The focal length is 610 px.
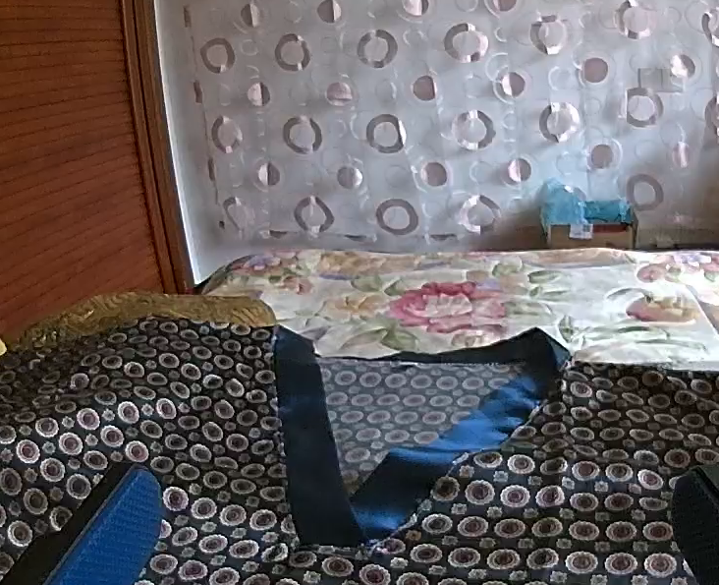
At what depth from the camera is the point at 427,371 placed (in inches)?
17.81

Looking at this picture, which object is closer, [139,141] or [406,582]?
[406,582]

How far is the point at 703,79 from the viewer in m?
1.719

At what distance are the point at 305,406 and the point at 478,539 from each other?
0.173 metres

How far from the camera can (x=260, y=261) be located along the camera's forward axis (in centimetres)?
155.0

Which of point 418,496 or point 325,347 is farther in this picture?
point 325,347

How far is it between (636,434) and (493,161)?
179.9 cm

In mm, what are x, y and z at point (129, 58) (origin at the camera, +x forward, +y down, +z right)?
(1276, -538, -544)

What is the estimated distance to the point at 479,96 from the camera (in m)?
1.969

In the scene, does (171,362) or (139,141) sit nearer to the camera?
(171,362)

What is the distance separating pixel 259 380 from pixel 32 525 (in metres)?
0.200

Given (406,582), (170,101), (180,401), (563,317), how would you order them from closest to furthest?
1. (406,582)
2. (180,401)
3. (563,317)
4. (170,101)

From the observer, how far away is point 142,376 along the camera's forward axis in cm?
42.9

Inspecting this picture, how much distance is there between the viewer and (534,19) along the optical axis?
182.5 cm

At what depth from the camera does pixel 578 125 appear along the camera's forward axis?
1.915 metres

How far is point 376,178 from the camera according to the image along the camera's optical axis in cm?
215.8

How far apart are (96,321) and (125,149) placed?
897mm

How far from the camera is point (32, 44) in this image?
0.979 metres

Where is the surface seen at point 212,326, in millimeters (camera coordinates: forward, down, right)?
(500, 28, -123)

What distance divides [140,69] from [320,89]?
0.883 metres

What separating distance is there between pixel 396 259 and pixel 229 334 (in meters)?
1.077

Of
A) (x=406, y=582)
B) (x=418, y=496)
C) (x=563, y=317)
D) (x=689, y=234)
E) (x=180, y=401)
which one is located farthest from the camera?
(x=689, y=234)

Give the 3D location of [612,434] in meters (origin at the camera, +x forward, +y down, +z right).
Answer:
(0.348, 0.088, 0.155)
